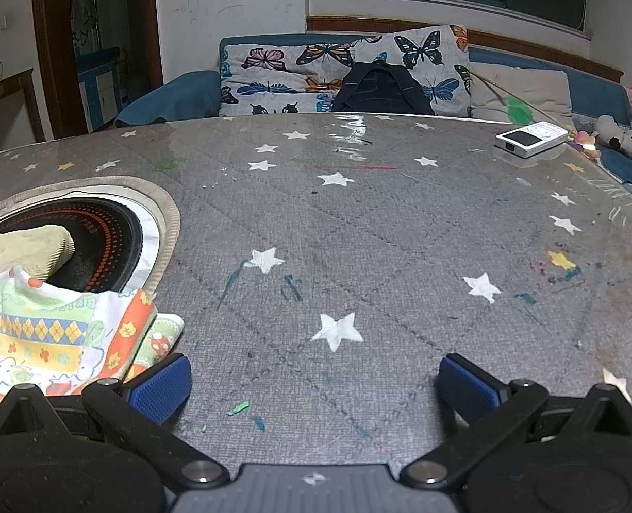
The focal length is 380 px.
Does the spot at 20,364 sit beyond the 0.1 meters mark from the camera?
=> Yes
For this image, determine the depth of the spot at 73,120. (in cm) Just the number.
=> 207.1
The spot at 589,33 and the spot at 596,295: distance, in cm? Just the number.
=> 308.0
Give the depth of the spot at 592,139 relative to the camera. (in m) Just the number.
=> 1.290
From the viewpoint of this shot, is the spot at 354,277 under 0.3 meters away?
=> Yes
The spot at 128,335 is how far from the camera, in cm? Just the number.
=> 14.9
